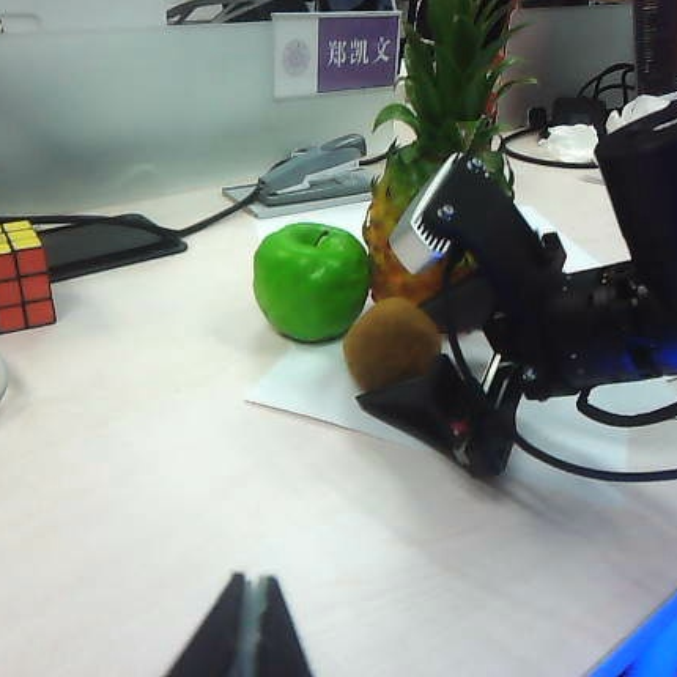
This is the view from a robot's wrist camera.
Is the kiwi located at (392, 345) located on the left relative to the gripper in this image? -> No.
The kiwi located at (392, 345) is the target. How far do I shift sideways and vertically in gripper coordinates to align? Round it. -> 5 centimeters to the right and 14 centimeters down.
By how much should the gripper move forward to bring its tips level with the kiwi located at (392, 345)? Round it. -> 28 centimeters.
